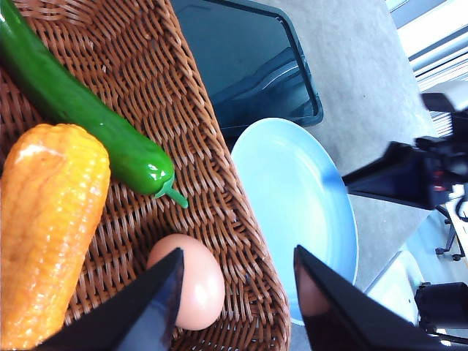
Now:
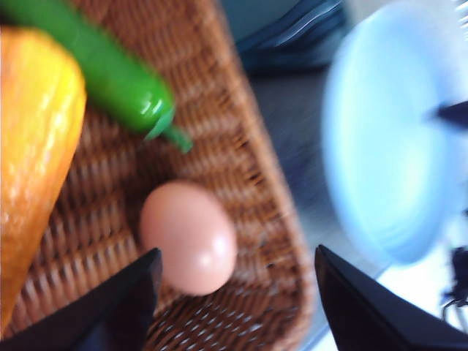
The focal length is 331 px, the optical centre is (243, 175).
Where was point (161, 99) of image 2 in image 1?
[166, 167]
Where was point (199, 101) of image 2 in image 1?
[193, 168]
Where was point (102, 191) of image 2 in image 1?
[112, 243]
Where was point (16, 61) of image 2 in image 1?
[67, 147]
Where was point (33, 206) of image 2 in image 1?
[75, 256]
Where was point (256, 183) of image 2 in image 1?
[239, 233]
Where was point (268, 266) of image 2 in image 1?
[251, 304]
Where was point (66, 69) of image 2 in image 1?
[100, 151]
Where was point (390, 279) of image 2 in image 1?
hidden
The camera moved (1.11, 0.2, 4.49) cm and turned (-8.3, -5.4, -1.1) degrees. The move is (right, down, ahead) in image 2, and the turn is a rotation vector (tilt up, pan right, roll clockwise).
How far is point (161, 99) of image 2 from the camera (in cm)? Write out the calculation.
Match in image 1: (166, 167)
Lens distortion: small
Without the rotation = (166, 167) rotated by (8.3, 5.4, 1.1) degrees = (198, 118)
Parallax in x = 198 - 161 = 37 px
Pixels from centre = 198 - 243 = -45 px
Depth = (focal length · move right - pixels from centre · move ahead) / parallax = (331 · 1.11 - (-45) · 4.49) / 37 = (367.41 - (-202.05)) / 37 = 569.46 / 37 = 15.4 cm
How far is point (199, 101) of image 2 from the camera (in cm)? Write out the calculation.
Match in image 1: (193, 168)
Lens distortion: small
Without the rotation = (193, 168) rotated by (8.3, 5.4, 1.1) degrees = (225, 119)
Parallax in x = 225 - 199 = 26 px
Pixels from centre = 225 - 243 = -18 px
Depth = (focal length · move right - pixels from centre · move ahead) / parallax = (331 · 1.11 - (-18) · 4.49) / 26 = (367.41 - (-80.82)) / 26 = 448.23 / 26 = 17.2 cm
